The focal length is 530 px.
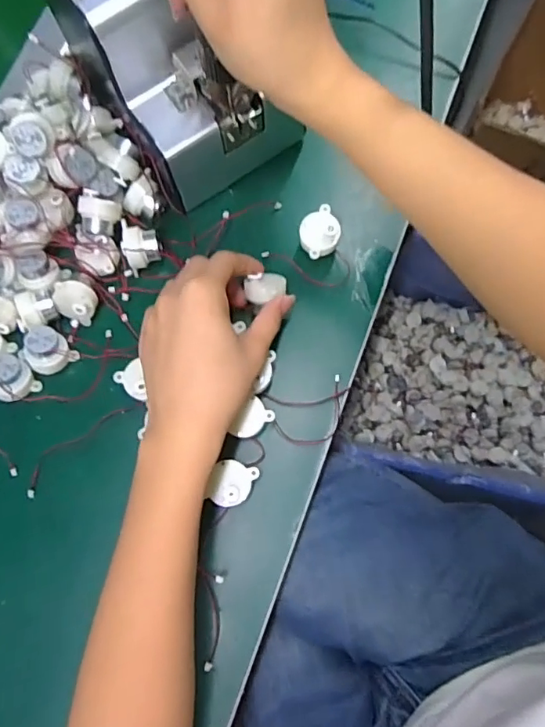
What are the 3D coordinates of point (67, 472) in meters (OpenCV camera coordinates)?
(-0.160, 0.085, 0.414)

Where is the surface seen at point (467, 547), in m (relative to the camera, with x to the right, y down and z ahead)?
(0.173, 0.163, 0.468)

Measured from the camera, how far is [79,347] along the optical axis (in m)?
0.425

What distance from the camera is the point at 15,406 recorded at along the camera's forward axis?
406mm

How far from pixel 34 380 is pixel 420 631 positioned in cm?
37.7

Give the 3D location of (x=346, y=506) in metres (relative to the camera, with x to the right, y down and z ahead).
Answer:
(0.066, 0.128, 0.475)

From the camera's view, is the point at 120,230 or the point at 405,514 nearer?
the point at 120,230

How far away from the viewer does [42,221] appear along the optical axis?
0.400m

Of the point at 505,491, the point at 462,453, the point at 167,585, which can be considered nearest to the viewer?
the point at 167,585

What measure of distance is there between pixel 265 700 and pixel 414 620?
0.170 metres

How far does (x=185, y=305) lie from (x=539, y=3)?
1130 mm

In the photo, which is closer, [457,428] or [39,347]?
[39,347]

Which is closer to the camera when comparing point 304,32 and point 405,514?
point 304,32

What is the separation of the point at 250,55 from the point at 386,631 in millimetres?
443

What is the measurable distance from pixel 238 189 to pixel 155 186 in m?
0.071

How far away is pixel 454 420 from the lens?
1.046 metres

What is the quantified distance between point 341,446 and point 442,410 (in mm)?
313

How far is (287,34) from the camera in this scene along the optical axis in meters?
0.269

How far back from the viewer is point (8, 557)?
1.280ft

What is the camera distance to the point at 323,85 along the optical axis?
0.283 metres

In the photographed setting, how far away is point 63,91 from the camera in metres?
0.431

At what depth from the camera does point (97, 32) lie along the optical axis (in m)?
0.325

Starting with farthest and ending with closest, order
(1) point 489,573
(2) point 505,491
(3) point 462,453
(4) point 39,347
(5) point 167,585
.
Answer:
(3) point 462,453 > (2) point 505,491 > (1) point 489,573 > (4) point 39,347 > (5) point 167,585
